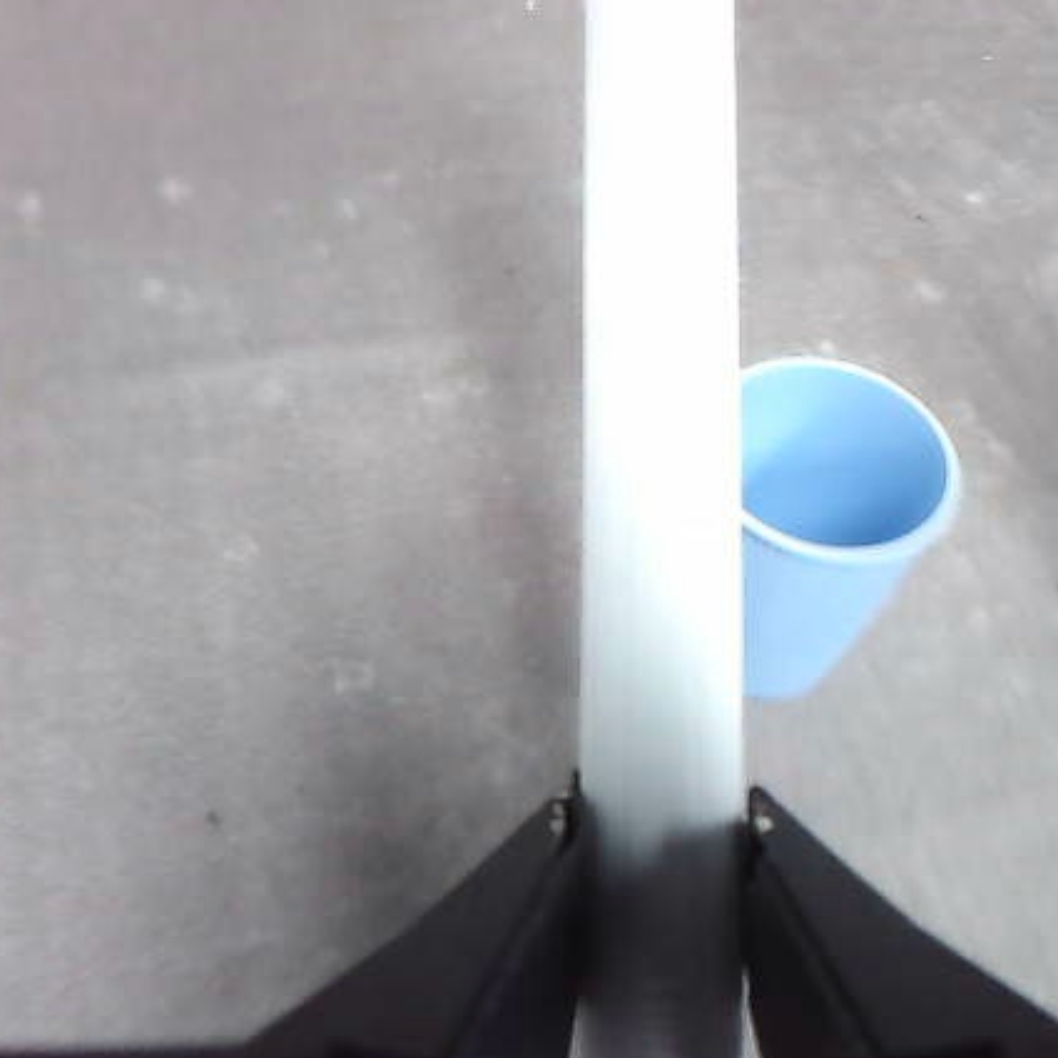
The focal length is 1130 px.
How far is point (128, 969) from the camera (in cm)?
34.6
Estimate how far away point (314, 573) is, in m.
0.435
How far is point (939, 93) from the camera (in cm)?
68.0
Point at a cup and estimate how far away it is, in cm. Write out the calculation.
Location: (850, 466)
Opposite edges: (851, 364), (851, 643)
Size in the image = 643 - 364 = 279 px
Physical size ~ 9.4 cm
Depth = focal length * physical size / size in the image = 1130 * 9.4 / 279 = 38.1 cm
